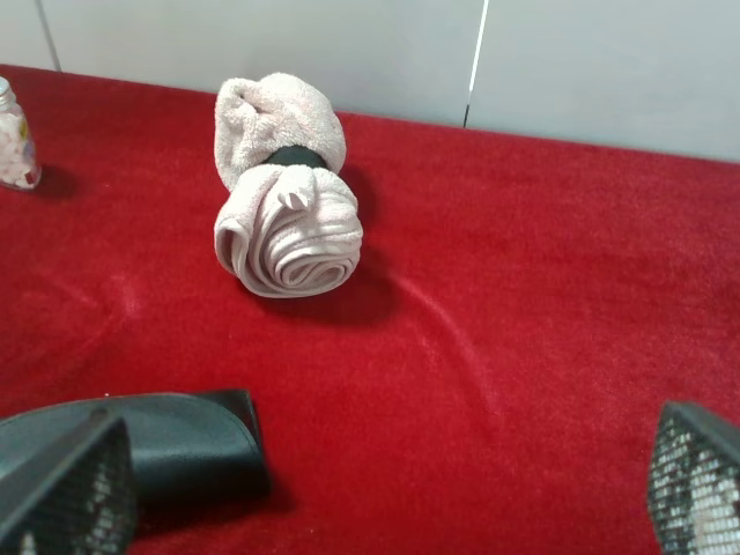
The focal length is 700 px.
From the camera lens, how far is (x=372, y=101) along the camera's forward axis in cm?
67.7

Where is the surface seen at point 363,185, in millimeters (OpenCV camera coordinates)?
(-8, -80, 595)

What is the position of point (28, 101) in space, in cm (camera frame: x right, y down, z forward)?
(-31.6, -16.4, 65.4)

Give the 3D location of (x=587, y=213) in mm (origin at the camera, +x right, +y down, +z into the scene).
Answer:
(178, -55, 586)

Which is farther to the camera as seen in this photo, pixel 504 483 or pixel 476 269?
pixel 476 269

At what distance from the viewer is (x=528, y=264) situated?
1.772 ft

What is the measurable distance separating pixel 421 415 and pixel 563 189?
0.874 ft

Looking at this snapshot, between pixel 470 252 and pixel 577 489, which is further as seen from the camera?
pixel 470 252

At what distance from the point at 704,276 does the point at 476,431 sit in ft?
0.776

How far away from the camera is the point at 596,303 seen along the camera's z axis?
516 mm

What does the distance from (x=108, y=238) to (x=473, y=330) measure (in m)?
0.281

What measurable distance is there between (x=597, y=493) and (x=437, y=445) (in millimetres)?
96

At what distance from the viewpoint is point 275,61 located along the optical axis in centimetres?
66.2

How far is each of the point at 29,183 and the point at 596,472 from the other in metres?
0.470

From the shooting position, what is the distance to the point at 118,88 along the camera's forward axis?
676 mm

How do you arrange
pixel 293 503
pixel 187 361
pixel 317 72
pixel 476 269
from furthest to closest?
pixel 317 72 > pixel 476 269 > pixel 187 361 > pixel 293 503

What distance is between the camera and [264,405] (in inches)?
17.38

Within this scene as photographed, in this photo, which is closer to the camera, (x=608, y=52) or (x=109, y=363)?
(x=109, y=363)

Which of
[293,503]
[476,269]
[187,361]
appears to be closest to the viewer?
[293,503]

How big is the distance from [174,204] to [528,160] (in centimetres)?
30.9

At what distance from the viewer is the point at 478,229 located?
1.853 ft

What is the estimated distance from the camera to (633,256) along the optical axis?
0.553 m

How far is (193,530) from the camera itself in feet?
1.266
